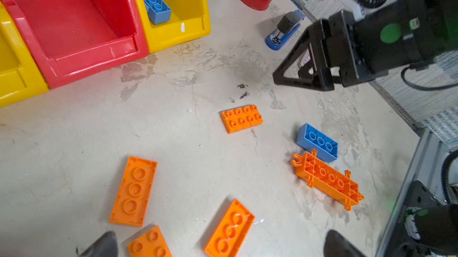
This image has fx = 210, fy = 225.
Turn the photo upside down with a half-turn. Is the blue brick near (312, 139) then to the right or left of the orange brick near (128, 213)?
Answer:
left
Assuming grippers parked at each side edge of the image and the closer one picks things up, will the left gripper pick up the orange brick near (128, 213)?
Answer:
yes
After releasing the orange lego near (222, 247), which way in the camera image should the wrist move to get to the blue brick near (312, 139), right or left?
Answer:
right
